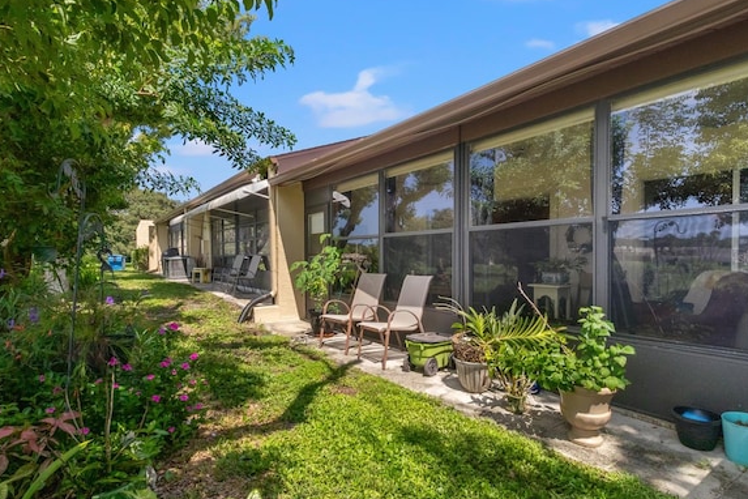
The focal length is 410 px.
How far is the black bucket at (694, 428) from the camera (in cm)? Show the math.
Edge pixels: (675, 427), (721, 427)
Actual size ≈ 28.8 cm
Size in the image = 721 - 675 = 46 px
Depth = focal length · actual size / size in the image = 410 · 28.8 / 46 = 256.7 cm
